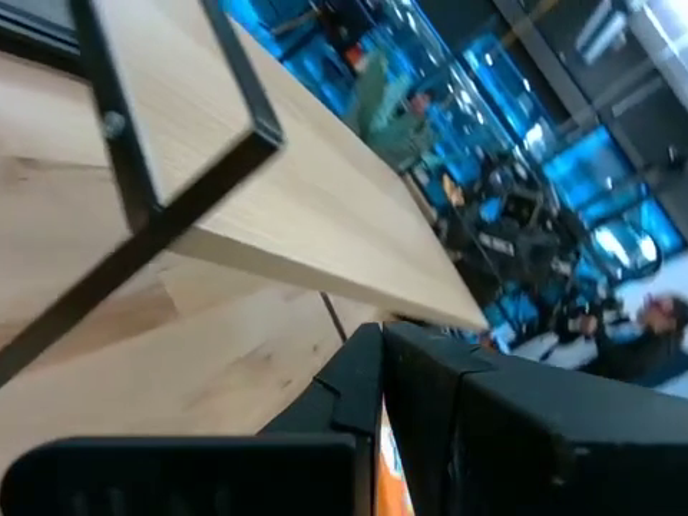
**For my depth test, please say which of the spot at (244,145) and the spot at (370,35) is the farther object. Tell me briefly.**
The spot at (370,35) is further.

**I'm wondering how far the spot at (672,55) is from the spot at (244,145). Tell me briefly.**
Roughly 176.7 inches in a straight line.

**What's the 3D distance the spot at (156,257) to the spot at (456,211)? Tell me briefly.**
That's roughly 20.8 inches.

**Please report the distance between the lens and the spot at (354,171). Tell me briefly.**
Maybe 12.8 inches.

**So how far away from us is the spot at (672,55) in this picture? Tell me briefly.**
138.4 inches from the camera.

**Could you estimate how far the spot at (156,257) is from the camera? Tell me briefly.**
Close to 4.6 inches.

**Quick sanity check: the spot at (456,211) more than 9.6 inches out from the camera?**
yes

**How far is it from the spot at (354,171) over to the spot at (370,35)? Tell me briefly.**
About 167.0 inches, straight-line.

